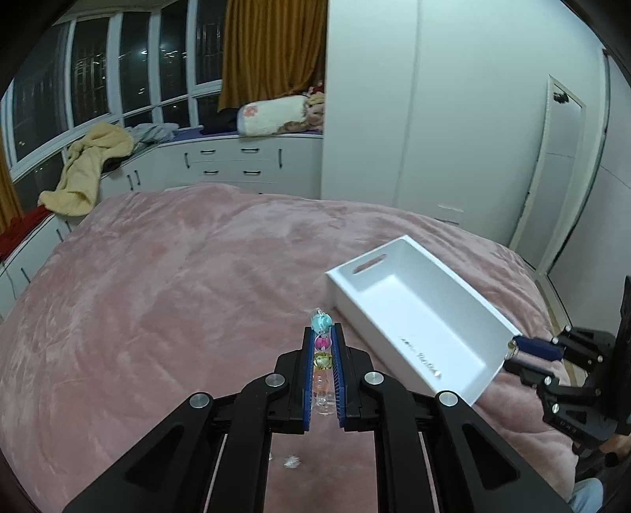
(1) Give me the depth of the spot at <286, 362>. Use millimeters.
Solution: 93 millimeters
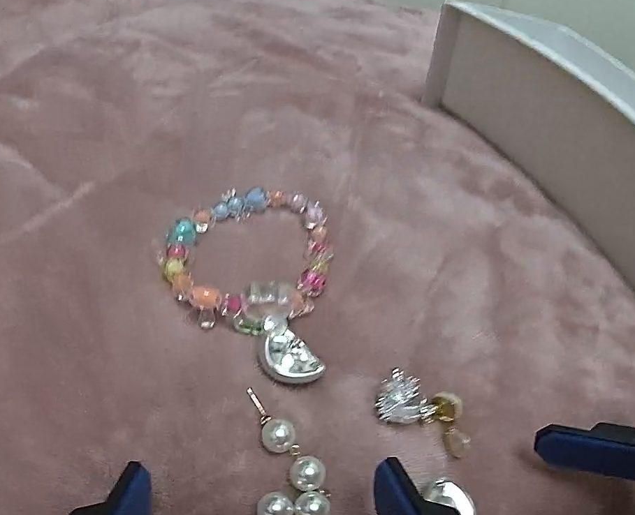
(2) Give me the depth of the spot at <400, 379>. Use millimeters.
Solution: 154 millimeters
